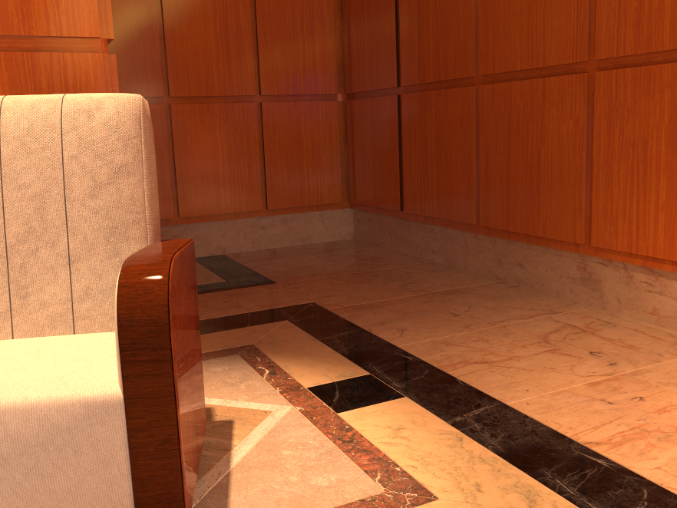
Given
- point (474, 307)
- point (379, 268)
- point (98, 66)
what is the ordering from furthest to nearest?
point (379, 268) → point (474, 307) → point (98, 66)

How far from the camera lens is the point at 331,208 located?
201 inches

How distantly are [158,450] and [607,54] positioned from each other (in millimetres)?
2373

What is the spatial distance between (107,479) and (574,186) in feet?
7.79

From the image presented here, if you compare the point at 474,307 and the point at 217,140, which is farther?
the point at 217,140

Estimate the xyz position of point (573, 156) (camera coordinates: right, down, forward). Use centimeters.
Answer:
(105, -44, 302)

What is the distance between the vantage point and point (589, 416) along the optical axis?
197 centimetres

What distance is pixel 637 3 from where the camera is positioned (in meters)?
2.62

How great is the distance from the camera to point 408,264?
4.21 metres

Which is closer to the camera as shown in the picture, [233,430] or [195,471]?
[195,471]

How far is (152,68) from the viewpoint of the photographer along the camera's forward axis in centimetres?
438

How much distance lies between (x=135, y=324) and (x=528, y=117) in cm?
245

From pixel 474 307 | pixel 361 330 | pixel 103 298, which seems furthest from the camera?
pixel 474 307

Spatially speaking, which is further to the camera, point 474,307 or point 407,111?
point 407,111

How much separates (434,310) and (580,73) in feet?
4.06

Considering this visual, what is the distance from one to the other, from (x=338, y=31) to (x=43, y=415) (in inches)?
161

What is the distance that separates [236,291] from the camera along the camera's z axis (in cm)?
368

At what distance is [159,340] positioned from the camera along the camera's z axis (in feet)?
4.43

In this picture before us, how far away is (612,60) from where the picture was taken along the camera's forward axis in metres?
2.79

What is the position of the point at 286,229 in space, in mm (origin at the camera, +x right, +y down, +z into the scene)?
(-380, -184, 4998)

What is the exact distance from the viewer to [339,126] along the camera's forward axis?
5.03 meters

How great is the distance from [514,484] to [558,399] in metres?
0.55

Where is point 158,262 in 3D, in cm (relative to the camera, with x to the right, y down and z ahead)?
(-37, 2, 142)
